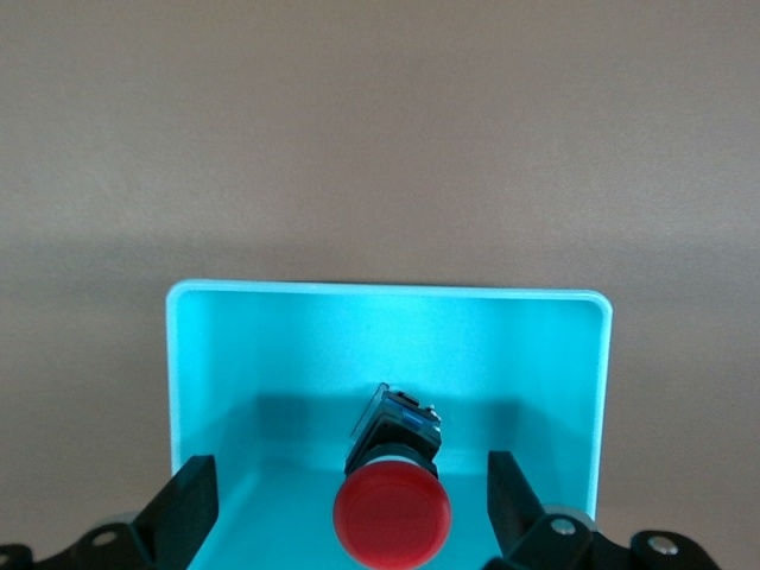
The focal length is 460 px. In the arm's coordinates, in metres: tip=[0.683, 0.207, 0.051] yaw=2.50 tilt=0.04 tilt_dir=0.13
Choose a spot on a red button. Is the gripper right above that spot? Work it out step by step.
Red button: at (393, 520)
Spot straight below the gripper: (354, 464)
Error right in the image ≈ 0.014 m
Error up in the image ≈ -0.010 m
Image right, in the arm's axes = (cos(yaw), sin(yaw)) = (cos(2.50), sin(2.50)) = (-0.801, 0.598)
Image up, in the arm's axes = (-sin(yaw), cos(yaw)) = (-0.598, -0.801)
Move = error right · image right + error up · image up = 0.014 · (-0.801, 0.598) + (-0.010) · (-0.598, -0.801) = (-0.005, 0.016) m
New position = tip + move = (0.683, 0.207) + (-0.005, 0.016) = (0.678, 0.223) m
Distance to move = √((-0.005)² + 0.016²) = 0.017 m
Lined up (within 0.02 m)? 0.017 < 0.02, so yes
